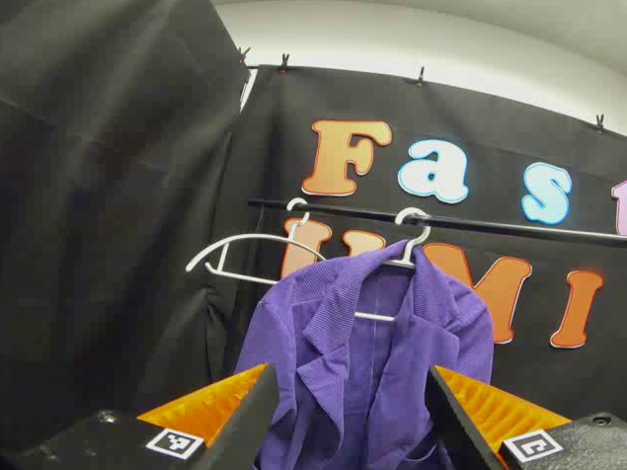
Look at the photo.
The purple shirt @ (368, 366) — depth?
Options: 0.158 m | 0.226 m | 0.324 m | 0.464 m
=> 0.464 m
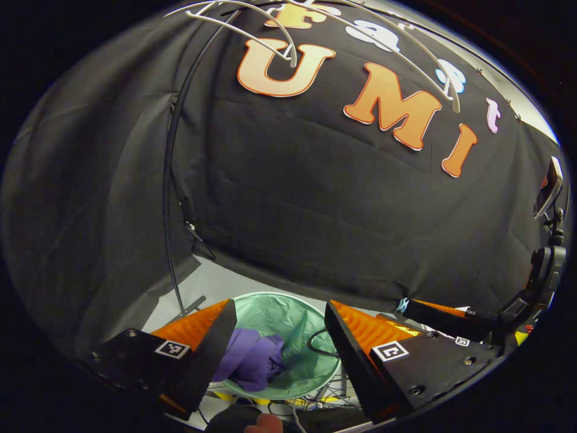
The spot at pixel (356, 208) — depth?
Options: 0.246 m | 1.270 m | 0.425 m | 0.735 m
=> 0.735 m
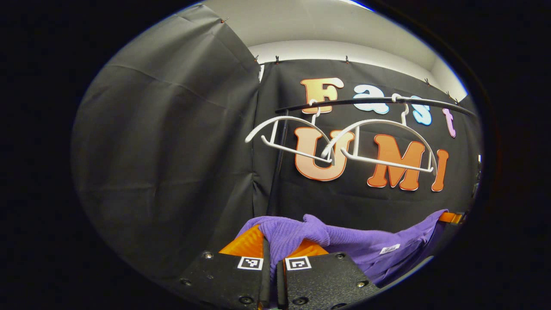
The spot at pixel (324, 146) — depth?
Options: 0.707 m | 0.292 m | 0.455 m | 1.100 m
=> 0.707 m
